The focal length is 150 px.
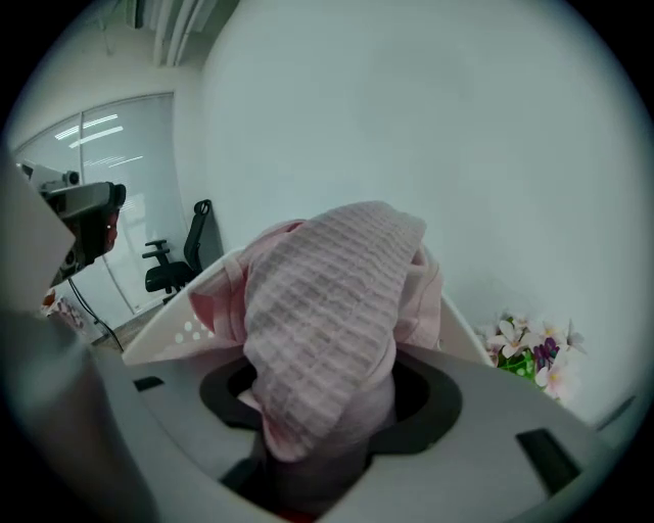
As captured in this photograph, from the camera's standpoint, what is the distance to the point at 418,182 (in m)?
0.24

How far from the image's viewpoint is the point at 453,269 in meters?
0.25

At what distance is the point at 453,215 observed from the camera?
22.0cm

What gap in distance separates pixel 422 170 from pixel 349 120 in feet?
0.60

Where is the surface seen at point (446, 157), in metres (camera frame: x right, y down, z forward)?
(0.194, -0.172, 0.191)

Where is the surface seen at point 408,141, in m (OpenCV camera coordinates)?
(0.141, -0.214, 0.217)

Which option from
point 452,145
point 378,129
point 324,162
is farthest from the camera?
point 324,162

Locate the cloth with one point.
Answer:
(328, 305)

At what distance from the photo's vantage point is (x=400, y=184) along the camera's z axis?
258mm

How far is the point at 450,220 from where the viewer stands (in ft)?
0.74

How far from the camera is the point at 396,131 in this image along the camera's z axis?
0.22 metres

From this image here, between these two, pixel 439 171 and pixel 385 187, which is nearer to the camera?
pixel 439 171

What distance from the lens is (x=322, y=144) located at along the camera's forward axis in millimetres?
300

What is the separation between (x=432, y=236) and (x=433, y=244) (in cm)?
1.6

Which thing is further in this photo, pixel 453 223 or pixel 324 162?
pixel 324 162

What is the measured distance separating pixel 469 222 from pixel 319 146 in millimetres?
341

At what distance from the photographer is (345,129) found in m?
0.27

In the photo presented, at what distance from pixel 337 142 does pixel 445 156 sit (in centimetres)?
21.3
